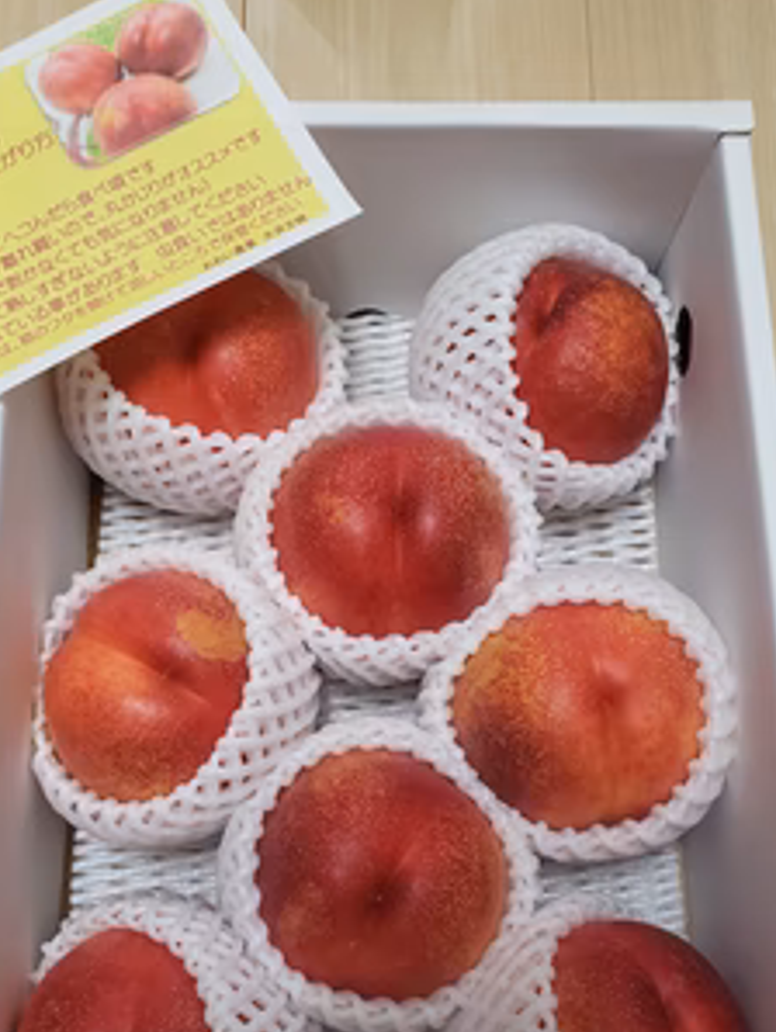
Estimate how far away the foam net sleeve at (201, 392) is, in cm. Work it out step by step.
Edges: (82, 460), (336, 325)
True span ~ 9.9 cm
Span in pixels = sqrt((336 - 82)**2 + (460 - 325)**2) = 288 px
Focal length ~ 1040 px
Depth = focal length * true span / span in pixels = 1040 * 9.9 / 288 = 35.8 cm
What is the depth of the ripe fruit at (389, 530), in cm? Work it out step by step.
Edges: (271, 530), (510, 530)
True span ~ 7.7 cm
Span in pixels = 510 - 271 = 239 px
Depth = focal length * true span / span in pixels = 1040 * 7.7 / 239 = 33.5 cm
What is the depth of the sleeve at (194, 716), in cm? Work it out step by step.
Edges: (175, 546), (175, 848)
True span ~ 9.5 cm
Span in pixels = 848 - 546 = 302 px
Depth = focal length * true span / span in pixels = 1040 * 9.5 / 302 = 32.7 cm
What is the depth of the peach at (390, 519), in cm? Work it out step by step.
Edges: (271, 531), (511, 531)
True span ~ 7.7 cm
Span in pixels = 511 - 271 = 240 px
Depth = focal length * true span / span in pixels = 1040 * 7.7 / 240 = 33.4 cm
